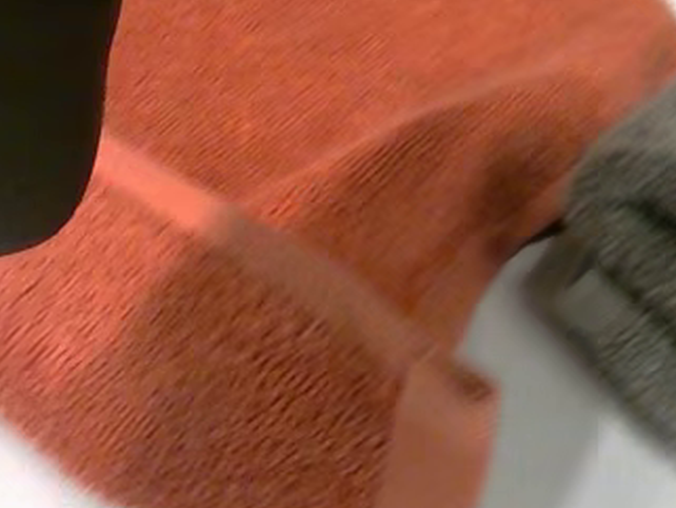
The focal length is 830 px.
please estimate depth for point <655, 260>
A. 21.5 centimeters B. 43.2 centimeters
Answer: A
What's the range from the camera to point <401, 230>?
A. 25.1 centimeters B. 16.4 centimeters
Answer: A
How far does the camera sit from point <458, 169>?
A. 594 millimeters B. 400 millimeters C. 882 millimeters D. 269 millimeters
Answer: D
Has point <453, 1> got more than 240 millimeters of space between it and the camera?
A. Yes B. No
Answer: A
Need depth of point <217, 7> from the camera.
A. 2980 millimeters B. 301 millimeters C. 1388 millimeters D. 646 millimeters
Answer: B
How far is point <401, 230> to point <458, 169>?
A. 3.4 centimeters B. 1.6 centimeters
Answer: A
